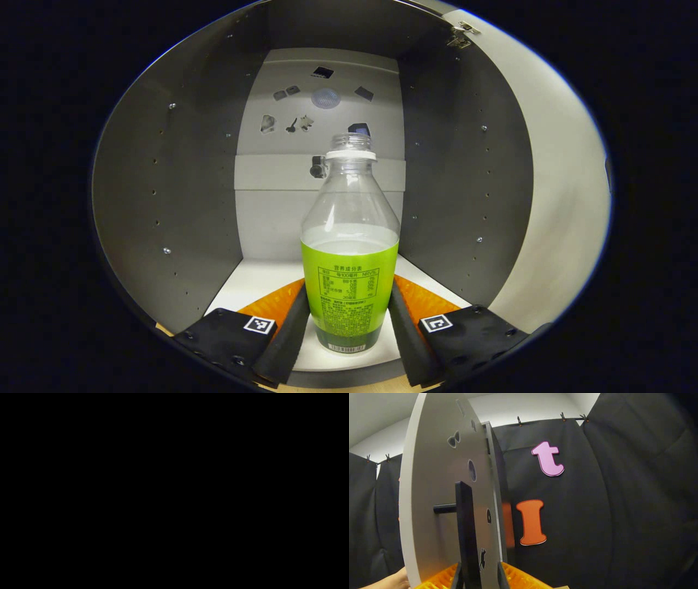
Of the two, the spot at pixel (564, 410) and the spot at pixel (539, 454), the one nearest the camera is the spot at pixel (539, 454).
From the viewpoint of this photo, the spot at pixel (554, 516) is 30 in away.
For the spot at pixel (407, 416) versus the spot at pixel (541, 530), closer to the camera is the spot at pixel (541, 530).
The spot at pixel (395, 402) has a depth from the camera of 43 in.
